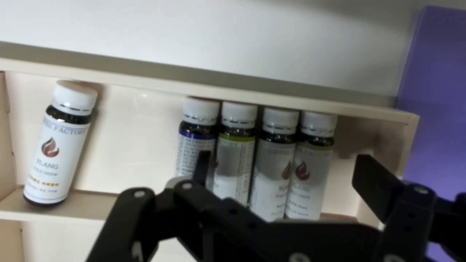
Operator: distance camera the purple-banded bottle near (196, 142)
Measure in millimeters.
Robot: 163 mm
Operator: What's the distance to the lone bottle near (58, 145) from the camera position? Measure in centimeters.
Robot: 16.1 cm
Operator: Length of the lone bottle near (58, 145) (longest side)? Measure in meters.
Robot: 0.079 m
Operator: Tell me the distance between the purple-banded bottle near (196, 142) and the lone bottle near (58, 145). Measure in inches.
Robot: 3.3 in
